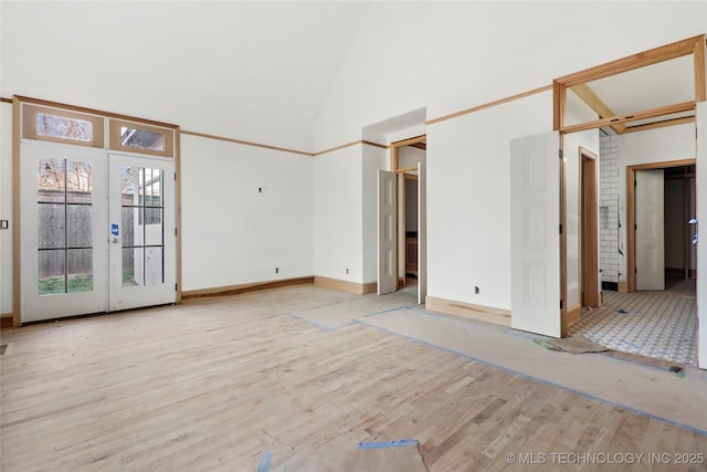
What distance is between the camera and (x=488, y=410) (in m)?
2.13

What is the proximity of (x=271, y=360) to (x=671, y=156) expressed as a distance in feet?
23.0

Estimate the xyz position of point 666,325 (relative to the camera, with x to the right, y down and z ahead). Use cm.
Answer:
(363, 104, 391)

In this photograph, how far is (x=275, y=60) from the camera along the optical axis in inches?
214

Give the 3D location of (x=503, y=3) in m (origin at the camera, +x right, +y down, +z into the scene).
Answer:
(1.73, -2.68, 3.89)

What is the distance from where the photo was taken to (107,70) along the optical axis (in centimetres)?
437

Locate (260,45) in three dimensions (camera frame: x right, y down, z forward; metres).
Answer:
(-1.42, -2.89, 5.13)

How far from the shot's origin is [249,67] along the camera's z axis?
5.32 metres

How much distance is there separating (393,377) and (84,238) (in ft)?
14.3

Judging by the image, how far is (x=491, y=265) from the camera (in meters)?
4.10

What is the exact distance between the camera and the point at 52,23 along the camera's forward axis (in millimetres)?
3793

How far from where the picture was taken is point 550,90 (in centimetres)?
358

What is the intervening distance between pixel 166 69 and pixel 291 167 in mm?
2506

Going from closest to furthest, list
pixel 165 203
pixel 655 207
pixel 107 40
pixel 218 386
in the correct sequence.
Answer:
pixel 218 386 < pixel 107 40 < pixel 165 203 < pixel 655 207

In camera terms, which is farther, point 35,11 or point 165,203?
point 165,203

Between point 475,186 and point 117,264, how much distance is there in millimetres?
4884

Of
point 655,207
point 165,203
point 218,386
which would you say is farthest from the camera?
point 655,207

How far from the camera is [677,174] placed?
751 centimetres

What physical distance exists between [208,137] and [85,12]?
2023 millimetres

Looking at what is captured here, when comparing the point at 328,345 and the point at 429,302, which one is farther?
the point at 429,302

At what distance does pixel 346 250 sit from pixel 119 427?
4.46 m

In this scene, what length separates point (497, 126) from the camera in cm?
402
